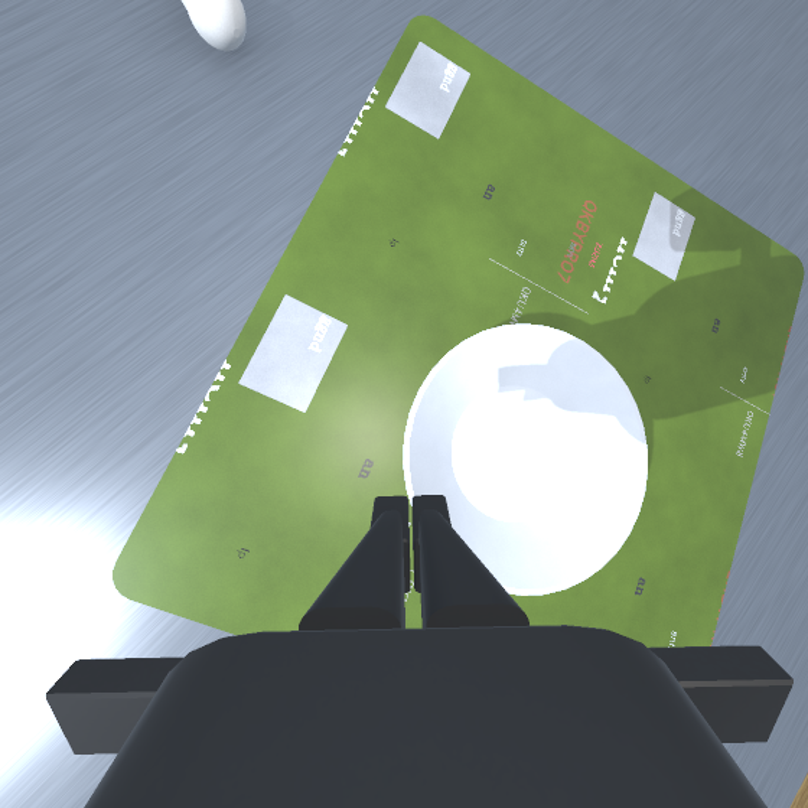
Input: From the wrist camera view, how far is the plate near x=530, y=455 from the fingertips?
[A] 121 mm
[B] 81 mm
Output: [A] 121 mm
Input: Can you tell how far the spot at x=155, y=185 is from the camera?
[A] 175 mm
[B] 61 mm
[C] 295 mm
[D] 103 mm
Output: [A] 175 mm
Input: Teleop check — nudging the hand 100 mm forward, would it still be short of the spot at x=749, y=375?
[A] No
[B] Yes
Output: [B] Yes
